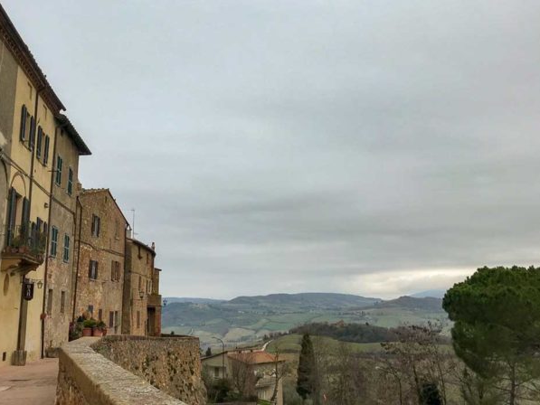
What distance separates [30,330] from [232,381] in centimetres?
4392

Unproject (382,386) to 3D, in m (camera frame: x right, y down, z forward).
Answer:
(12.04, 19.86, 54.26)

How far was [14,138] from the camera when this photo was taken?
15.8 meters

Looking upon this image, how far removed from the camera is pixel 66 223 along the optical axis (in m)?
22.7

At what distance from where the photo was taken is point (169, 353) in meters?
22.2

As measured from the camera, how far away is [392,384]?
53339 mm

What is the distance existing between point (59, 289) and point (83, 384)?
17.7 metres

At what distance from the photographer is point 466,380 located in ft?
111

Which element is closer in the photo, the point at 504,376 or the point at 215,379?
the point at 504,376

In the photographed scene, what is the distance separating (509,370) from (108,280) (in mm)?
24653

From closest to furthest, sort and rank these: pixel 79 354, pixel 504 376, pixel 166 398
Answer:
pixel 166 398, pixel 79 354, pixel 504 376

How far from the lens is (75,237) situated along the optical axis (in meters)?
27.7

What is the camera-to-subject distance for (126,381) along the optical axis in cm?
487

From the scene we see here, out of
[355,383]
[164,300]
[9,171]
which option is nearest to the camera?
[9,171]

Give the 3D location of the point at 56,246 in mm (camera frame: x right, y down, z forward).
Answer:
(-9322, 1917, 21166)

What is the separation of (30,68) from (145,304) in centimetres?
2687

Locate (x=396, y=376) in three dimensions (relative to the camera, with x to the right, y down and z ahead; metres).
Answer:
(10.83, 14.96, 43.27)

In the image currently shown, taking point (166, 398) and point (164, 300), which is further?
point (164, 300)

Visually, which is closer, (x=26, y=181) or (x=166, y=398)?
(x=166, y=398)

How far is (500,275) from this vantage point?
88.6 ft

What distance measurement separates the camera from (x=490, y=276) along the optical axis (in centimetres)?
2772

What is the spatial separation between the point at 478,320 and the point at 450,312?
274 centimetres

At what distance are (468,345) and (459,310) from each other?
186cm
